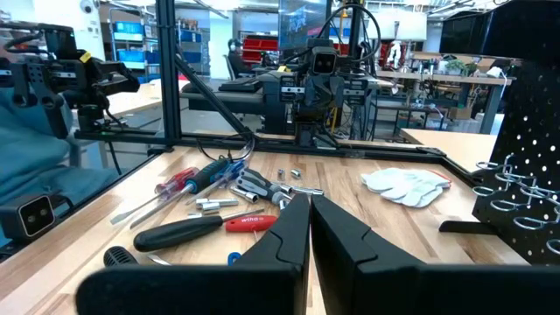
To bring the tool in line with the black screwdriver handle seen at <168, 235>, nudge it left.
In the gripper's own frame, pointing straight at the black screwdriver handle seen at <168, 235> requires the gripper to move down.
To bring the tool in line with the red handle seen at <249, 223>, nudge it left.
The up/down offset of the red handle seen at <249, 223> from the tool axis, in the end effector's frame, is 16.7 cm down.
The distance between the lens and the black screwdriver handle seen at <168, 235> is 35.2 cm.
